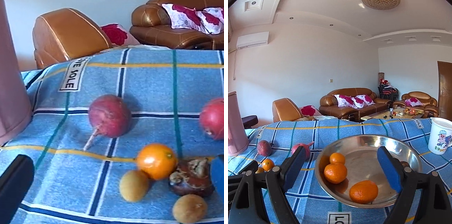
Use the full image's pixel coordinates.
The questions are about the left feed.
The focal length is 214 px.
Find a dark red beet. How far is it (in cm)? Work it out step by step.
Location: (109, 116)
Edges: (95, 99), (110, 138)
Apparent size = sqrt((110 - 95)^2 + (138 - 99)^2) = 42 px
Actual size: about 4.8 cm
Depth = focal length * actual size / apparent size = 214 * 4.8 / 42 = 24.5 cm
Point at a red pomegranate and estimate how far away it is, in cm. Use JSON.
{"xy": [220, 118], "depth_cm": 21.6}
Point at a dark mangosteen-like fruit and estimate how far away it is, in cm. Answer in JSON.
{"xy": [192, 177], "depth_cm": 16.8}
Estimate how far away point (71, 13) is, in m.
1.277
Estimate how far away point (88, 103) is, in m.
0.302
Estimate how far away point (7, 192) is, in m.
0.074
